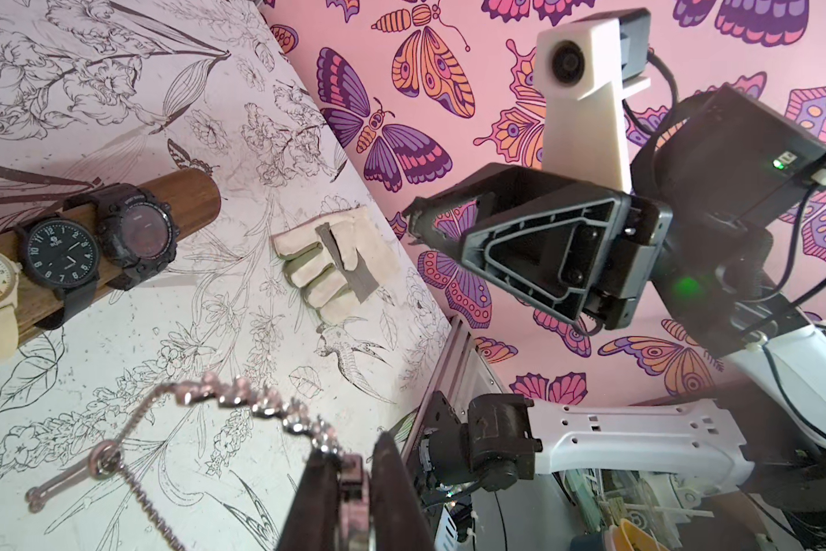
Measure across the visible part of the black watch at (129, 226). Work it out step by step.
Actual span ≈ 5.1 cm
Edges: (100, 243), (168, 205)
Span in pixels = √((168 − 100)² + (243 − 205)²) = 78 px
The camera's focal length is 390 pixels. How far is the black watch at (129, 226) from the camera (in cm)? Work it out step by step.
Distance from the camera = focal length × actual span ÷ span in pixels = 390 × 5.1 ÷ 78 = 25.5 cm
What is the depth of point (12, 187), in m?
0.310
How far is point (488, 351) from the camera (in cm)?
79.2
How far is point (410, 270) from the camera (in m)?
0.733
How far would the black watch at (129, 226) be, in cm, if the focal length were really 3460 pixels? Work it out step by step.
Distance from the camera = focal length × actual span ÷ span in pixels = 3460 × 5.1 ÷ 78 = 226.2 cm
